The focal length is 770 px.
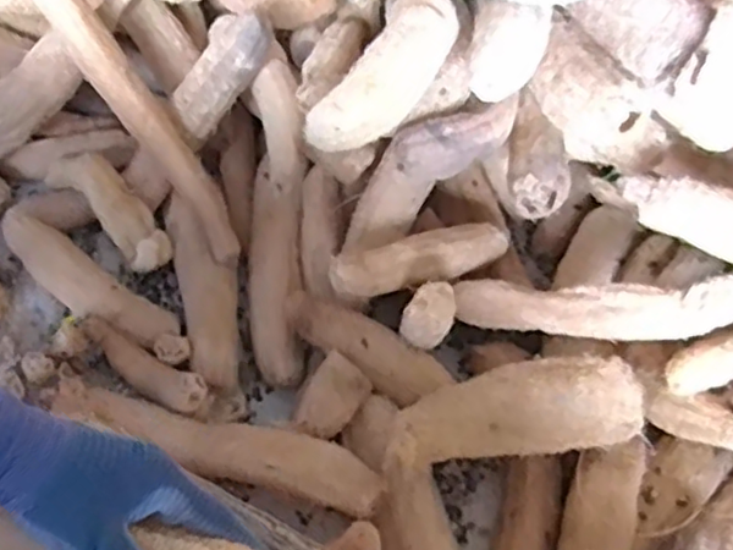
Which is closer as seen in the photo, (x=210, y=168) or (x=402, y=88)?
(x=402, y=88)

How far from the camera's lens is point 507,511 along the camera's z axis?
0.882 meters

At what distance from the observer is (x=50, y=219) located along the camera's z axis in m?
1.057

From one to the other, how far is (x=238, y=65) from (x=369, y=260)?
31.5 centimetres

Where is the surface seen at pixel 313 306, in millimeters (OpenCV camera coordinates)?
(-67, 38, 920)

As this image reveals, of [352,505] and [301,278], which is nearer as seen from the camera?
[352,505]

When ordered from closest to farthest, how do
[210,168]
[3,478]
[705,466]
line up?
[3,478] < [705,466] < [210,168]

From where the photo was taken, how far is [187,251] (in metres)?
1.019

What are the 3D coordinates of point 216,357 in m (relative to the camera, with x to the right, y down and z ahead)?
(-0.190, 0.104, 0.945)

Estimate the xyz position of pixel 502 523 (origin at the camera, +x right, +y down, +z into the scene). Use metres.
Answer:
(0.146, 0.276, 0.875)

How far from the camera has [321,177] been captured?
1.082 meters

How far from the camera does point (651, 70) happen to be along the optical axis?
2.778ft

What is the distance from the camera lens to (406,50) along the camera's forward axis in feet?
2.751

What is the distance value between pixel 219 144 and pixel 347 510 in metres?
0.613

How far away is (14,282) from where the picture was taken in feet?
3.406

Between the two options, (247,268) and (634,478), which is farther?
(247,268)

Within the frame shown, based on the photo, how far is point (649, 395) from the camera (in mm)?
933

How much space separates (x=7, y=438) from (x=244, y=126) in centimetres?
88.0

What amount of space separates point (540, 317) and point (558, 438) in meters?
0.144

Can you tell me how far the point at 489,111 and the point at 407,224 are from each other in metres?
0.165

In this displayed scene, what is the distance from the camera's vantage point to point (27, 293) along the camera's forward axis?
1.014 metres

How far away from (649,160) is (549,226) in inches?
9.12

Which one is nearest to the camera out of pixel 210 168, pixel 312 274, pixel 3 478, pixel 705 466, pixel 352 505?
pixel 3 478
